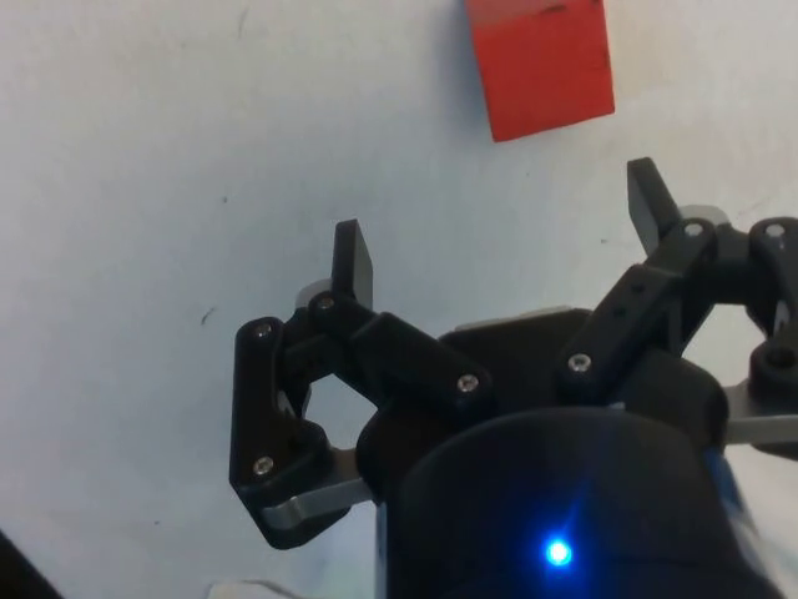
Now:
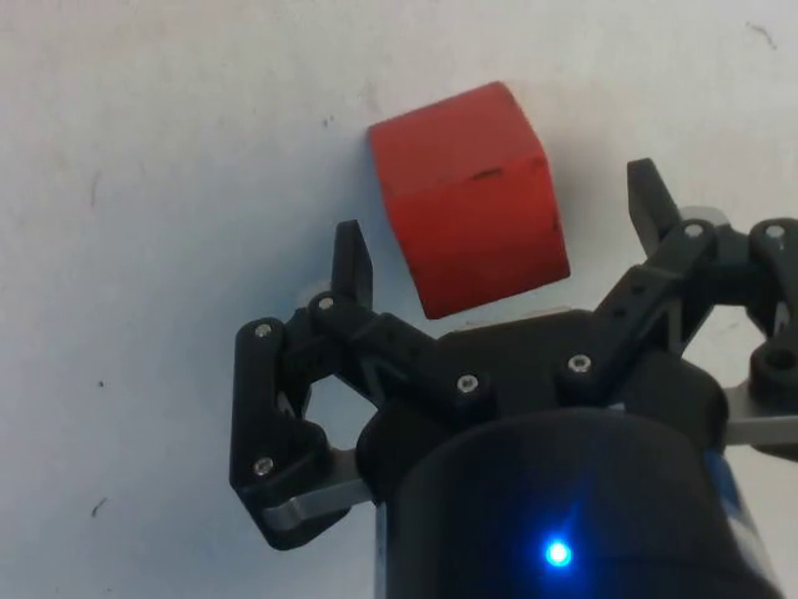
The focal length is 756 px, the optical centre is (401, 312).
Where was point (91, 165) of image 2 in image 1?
[241, 0]
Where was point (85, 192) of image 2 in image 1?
[234, 24]
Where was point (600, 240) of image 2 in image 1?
[646, 107]
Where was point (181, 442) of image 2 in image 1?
[280, 263]
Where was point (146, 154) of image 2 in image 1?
out of view
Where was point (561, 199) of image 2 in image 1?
[616, 65]
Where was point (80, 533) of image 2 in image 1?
[189, 339]
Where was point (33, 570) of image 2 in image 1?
[146, 370]
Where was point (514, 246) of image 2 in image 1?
[568, 78]
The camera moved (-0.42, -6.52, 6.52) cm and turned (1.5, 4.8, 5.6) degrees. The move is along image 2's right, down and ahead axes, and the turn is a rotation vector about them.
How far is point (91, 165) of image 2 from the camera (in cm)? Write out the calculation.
Same point in image 1: (241, 0)
Lens distortion: small
Without the rotation = (241, 0) rotated by (-1.5, -4.8, -5.6) degrees = (146, 36)
Shift in y = 36 - 165 = -129 px
Pixels from centre = 36 - 312 = -276 px
Depth = (focal length · move down - pixels from centre · move ahead) / shift = (756 · (-6.52) - (-276) · 6.52) / (-129) = (-4929.12 - (-1799.52)) / (-129) = -3129.6 / (-129) = 24.3 cm
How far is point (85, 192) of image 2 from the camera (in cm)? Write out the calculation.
Same point in image 1: (234, 24)
Lens distortion: small
Without the rotation = (234, 24) rotated by (-1.5, -4.8, -5.6) degrees = (141, 61)
Shift in y = 61 - 192 = -131 px
Pixels from centre = 61 - 312 = -251 px
Depth = (focal length · move down - pixels from centre · move ahead) / shift = (756 · (-6.52) - (-251) · 6.52) / (-131) = (-4929.12 - (-1636.52)) / (-131) = -3292.6 / (-131) = 25.1 cm
